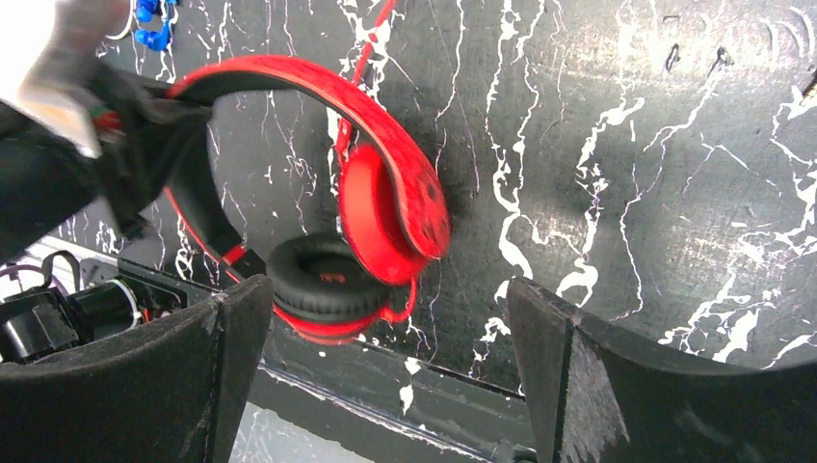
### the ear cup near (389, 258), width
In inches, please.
1.2

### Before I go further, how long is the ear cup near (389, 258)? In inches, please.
3.1

